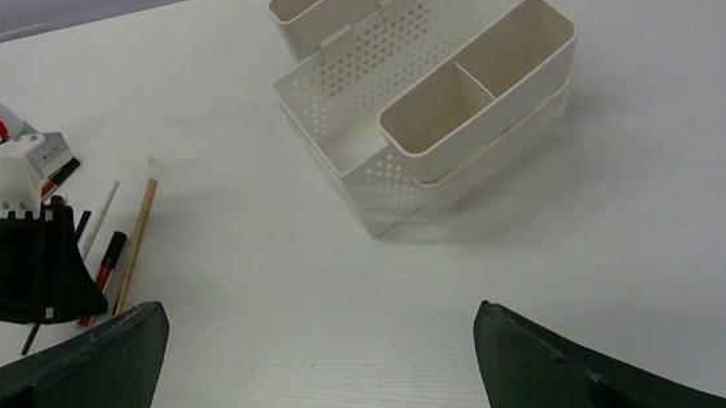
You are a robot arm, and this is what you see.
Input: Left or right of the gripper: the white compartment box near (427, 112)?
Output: right
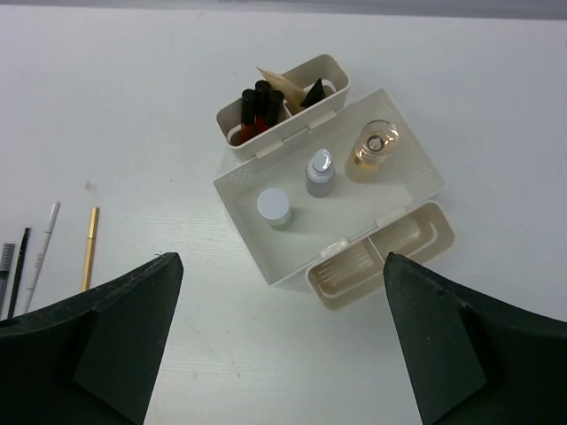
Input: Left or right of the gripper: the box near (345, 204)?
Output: right
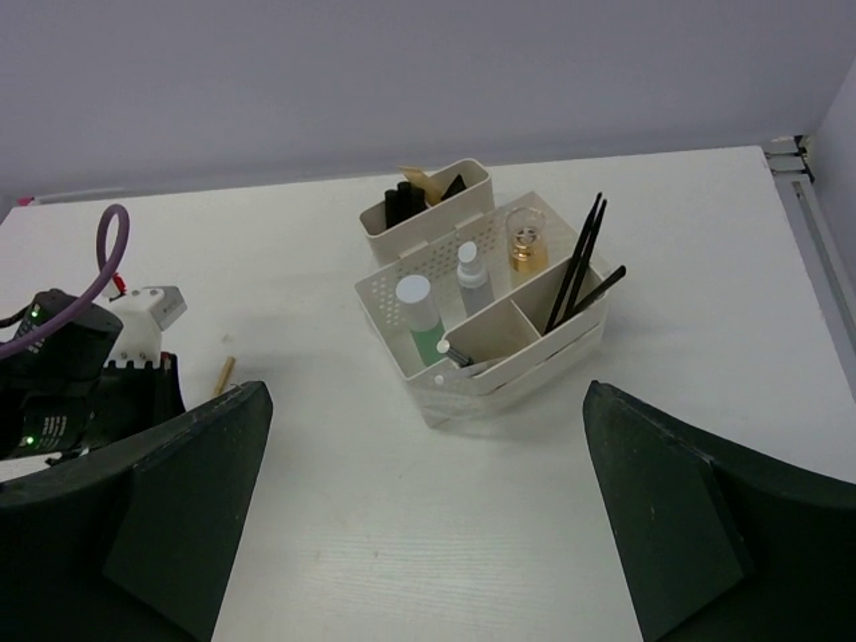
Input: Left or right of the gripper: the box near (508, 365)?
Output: right
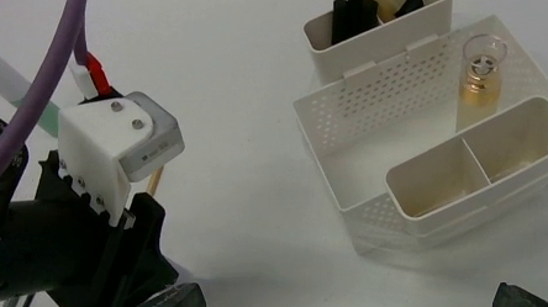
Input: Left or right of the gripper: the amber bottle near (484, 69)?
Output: right
